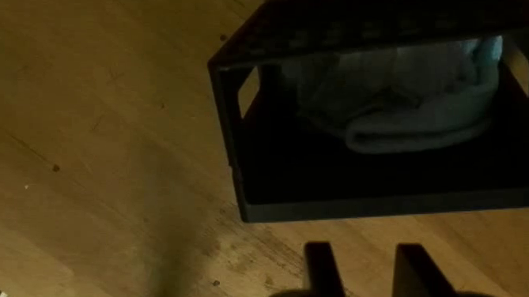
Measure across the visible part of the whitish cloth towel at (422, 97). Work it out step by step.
Actual size ~ 9.9 cm
Endpoints: (299, 111), (496, 89)
Size in pixels = sqrt((496 - 299)**2 + (111 - 89)**2) = 198 px
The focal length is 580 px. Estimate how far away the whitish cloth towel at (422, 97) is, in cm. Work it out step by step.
Depth = focal length * actual size / size in pixels = 580 * 9.9 / 198 = 29.0 cm
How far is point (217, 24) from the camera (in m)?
0.365
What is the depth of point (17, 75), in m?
0.411
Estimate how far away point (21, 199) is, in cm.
46.7
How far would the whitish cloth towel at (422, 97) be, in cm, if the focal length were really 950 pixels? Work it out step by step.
Depth = focal length * actual size / size in pixels = 950 * 9.9 / 198 = 47.5 cm
